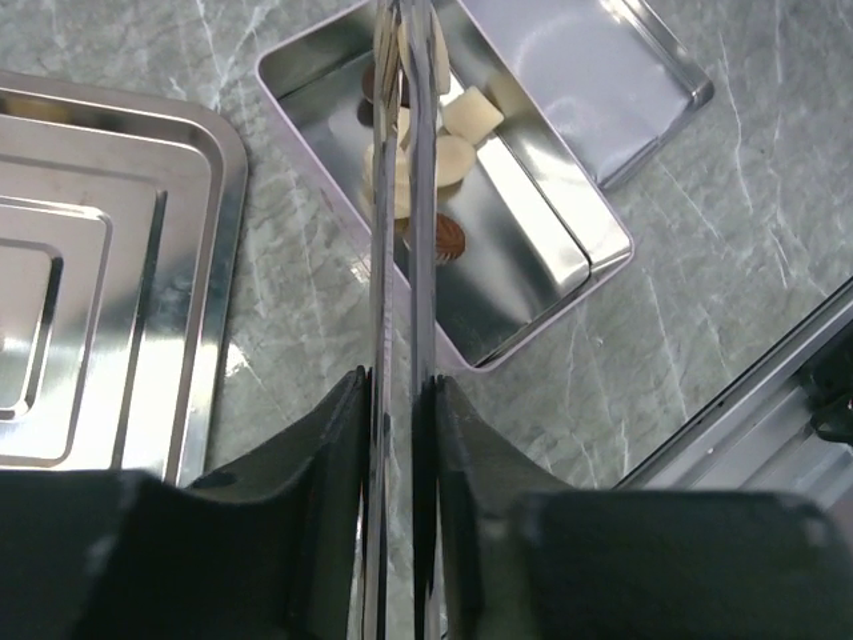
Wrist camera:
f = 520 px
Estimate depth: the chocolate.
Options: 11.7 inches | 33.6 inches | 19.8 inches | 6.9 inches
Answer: 11.7 inches
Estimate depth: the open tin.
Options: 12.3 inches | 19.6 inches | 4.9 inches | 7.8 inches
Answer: 12.3 inches
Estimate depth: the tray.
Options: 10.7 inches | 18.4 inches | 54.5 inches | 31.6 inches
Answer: 10.7 inches
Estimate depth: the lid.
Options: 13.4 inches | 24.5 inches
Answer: 13.4 inches
